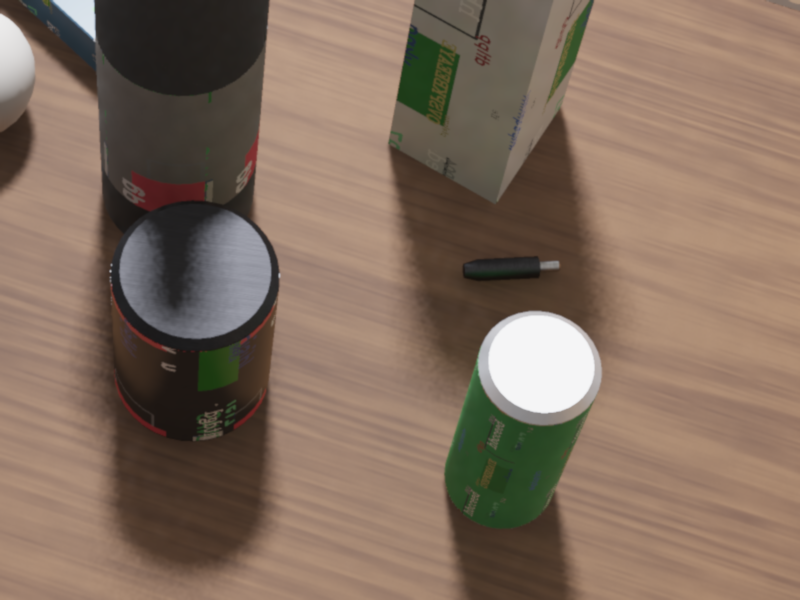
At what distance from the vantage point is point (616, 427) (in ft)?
3.568

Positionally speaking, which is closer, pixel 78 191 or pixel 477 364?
pixel 477 364

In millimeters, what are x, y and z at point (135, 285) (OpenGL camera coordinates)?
(-115, 6, -974)

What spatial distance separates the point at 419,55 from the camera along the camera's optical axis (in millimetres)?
1062

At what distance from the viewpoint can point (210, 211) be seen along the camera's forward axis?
993 mm

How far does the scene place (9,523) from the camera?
1036 mm

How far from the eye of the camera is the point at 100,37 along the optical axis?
3.181ft

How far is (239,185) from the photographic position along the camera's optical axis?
3.517 ft

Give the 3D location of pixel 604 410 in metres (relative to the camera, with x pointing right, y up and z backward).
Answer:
(0.099, -0.054, -1.091)

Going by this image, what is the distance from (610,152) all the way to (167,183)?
246mm

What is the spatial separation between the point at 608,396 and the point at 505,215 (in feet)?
0.358

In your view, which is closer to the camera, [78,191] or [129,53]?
[129,53]

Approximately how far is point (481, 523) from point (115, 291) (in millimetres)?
209

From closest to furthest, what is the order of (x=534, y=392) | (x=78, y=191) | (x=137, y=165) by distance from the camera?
(x=534, y=392) → (x=137, y=165) → (x=78, y=191)

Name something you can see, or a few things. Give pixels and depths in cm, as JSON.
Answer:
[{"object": "plug", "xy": [508, 268], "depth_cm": 110.8}]

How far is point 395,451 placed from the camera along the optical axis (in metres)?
1.071

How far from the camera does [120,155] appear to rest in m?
1.039

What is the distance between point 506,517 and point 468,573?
33 millimetres
